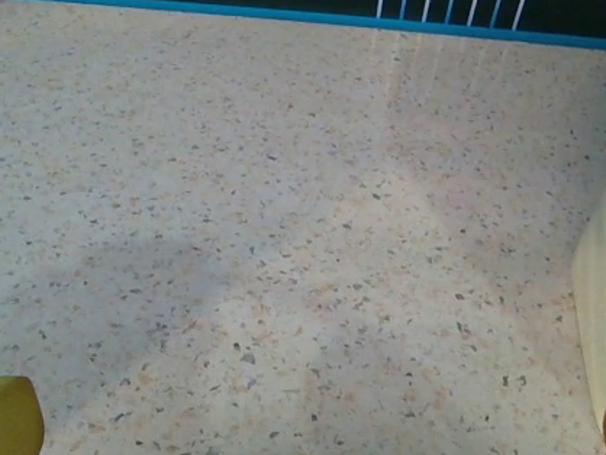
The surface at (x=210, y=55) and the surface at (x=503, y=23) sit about 241 mm from each other.
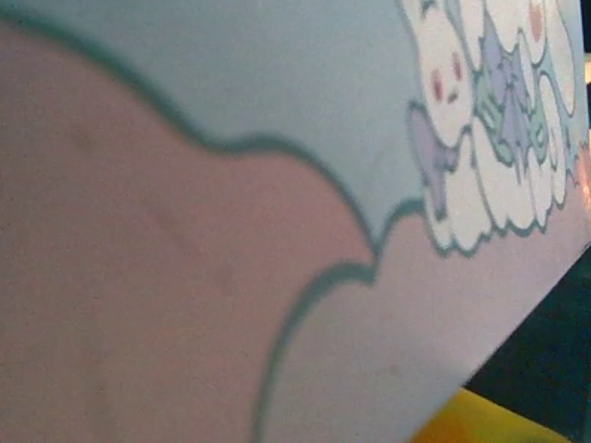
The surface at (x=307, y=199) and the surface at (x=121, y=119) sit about 19 mm from each other.
